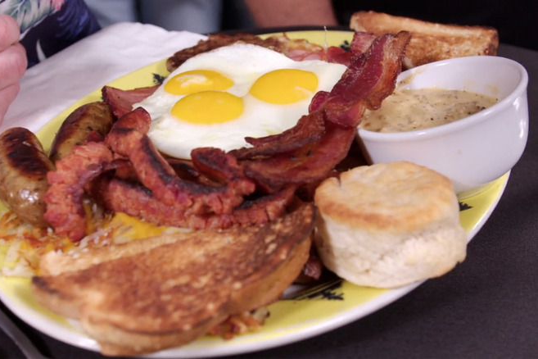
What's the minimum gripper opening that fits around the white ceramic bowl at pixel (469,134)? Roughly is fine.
Around 10 cm
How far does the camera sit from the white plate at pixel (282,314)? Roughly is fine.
Around 40 cm
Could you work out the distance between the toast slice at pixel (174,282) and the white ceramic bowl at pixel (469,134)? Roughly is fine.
Around 20 cm
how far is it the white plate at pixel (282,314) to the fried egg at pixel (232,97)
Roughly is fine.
Around 19 cm
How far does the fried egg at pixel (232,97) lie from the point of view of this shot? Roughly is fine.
Around 54 cm
